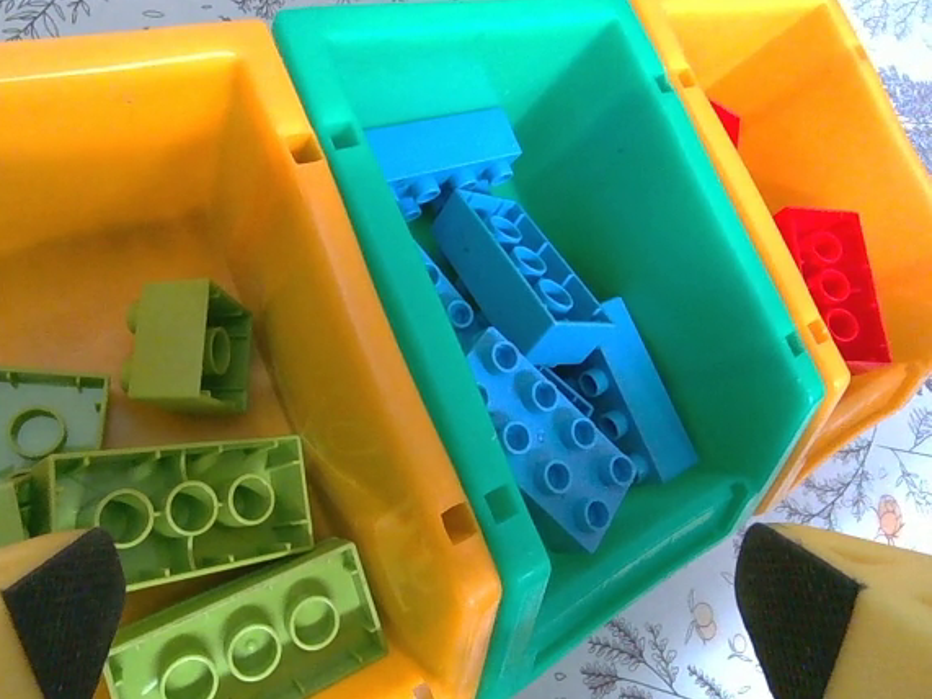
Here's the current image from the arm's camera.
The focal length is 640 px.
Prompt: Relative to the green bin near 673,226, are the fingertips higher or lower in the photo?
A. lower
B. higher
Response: A. lower

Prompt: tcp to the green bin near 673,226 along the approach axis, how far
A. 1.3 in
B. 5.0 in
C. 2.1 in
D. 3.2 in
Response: B. 5.0 in

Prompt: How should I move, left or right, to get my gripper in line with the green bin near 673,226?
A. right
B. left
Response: A. right

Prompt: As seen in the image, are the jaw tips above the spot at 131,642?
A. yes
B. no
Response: A. yes

